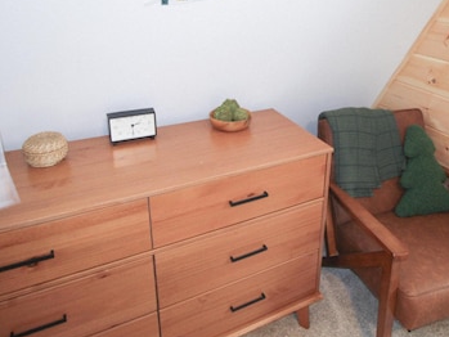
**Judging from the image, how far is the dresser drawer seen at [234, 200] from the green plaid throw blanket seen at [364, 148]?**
about 2.4 feet

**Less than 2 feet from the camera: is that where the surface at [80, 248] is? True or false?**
false

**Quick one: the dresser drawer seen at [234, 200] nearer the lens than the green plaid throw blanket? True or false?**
true

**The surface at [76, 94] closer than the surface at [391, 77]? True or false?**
true

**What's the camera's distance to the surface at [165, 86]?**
about 5.8 feet

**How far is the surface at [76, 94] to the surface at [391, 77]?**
about 5.0 feet

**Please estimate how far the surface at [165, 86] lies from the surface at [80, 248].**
about 2.2 feet

